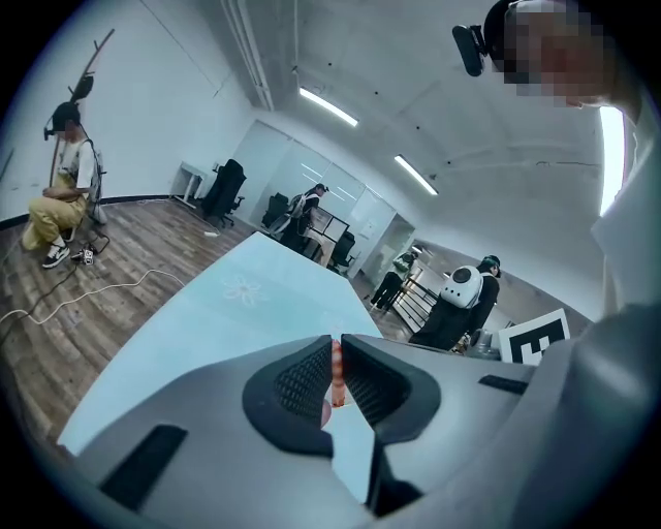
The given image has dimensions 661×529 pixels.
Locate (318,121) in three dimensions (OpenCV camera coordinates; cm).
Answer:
(-30.4, -333.9, 300.0)

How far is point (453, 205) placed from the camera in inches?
138.91

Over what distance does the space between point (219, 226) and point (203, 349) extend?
9.454 ft

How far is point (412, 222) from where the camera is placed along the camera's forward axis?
4.379 meters

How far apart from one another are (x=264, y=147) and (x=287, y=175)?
87.4cm

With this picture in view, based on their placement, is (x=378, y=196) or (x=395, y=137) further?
(x=378, y=196)

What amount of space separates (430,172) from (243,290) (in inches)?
181.03

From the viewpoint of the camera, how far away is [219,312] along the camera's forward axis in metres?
0.339

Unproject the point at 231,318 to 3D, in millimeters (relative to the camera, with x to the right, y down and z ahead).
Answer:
(-256, 150, 348)

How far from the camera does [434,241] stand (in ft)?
12.382

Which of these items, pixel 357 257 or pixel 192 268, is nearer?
pixel 192 268

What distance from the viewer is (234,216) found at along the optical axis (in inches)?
130.18

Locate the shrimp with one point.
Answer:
[337,374]

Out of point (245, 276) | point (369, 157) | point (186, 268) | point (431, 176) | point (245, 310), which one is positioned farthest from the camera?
point (369, 157)

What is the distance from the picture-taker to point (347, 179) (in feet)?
11.951

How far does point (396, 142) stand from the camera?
9.873ft

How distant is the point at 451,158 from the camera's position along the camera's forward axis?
8.157ft

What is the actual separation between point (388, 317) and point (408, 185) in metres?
3.621
